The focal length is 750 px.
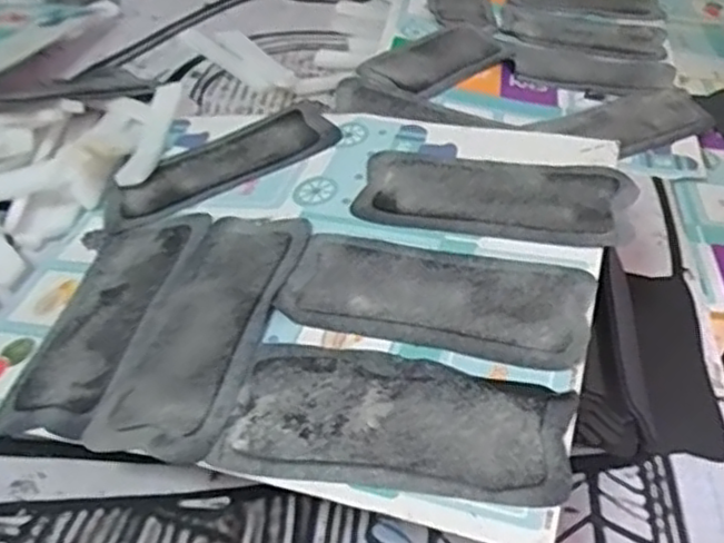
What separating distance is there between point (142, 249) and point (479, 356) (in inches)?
12.67

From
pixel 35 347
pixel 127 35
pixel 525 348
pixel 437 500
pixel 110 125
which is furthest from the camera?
pixel 127 35

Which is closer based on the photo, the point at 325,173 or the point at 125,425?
the point at 125,425

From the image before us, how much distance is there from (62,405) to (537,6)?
2.995 feet

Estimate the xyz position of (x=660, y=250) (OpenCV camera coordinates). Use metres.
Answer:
(0.292, -0.020, 0.724)

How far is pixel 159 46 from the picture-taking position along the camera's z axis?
3.398 ft

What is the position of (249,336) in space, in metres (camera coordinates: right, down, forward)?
(-0.081, 0.047, 0.548)

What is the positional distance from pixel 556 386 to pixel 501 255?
13.3 centimetres

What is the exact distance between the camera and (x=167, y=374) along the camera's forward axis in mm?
543

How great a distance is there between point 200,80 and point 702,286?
2.118 feet

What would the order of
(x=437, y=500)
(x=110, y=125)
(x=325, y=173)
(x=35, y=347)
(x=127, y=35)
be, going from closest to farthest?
1. (x=437, y=500)
2. (x=35, y=347)
3. (x=325, y=173)
4. (x=110, y=125)
5. (x=127, y=35)

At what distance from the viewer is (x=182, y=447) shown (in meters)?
0.493

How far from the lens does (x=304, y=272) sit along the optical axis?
589mm

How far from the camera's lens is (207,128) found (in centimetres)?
80.4

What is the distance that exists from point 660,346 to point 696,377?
0.126 ft

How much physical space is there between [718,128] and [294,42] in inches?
22.30

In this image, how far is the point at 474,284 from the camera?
558 mm

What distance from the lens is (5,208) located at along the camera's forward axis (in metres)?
0.745

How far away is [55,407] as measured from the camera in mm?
554

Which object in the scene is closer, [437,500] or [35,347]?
[437,500]

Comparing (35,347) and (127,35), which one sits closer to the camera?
(35,347)

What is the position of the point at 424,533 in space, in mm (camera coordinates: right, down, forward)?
(43, 181, 515)

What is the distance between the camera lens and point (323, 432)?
475mm
